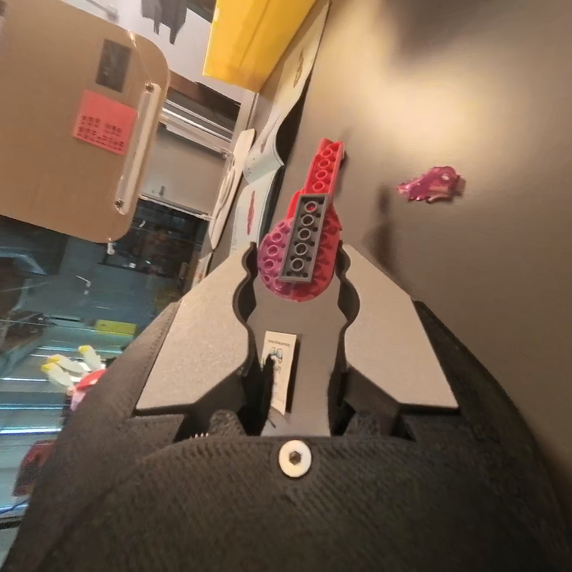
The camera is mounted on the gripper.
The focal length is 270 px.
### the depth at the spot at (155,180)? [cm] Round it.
376 cm

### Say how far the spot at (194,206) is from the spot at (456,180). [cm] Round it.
427 cm

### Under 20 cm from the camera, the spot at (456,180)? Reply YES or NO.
YES

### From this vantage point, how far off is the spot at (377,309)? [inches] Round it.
4 in

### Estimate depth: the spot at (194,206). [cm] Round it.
398 cm

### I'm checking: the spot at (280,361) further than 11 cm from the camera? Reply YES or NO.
YES

